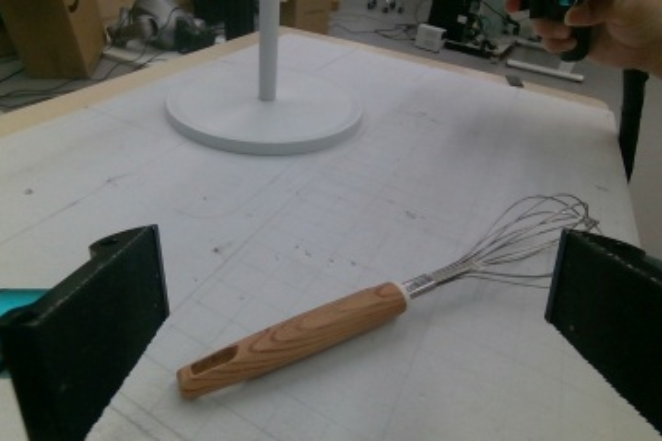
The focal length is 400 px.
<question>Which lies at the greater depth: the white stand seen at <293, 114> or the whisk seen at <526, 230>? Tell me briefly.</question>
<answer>The white stand is further.</answer>
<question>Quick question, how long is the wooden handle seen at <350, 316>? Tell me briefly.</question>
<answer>12.0 cm or so.</answer>
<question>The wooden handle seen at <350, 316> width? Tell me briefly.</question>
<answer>Maybe 1.9 cm.</answer>
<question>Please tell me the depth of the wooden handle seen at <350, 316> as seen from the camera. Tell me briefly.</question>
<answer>Its depth is about 20.6 cm.</answer>
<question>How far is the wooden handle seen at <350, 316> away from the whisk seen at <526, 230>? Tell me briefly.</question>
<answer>approx 18.4 cm</answer>
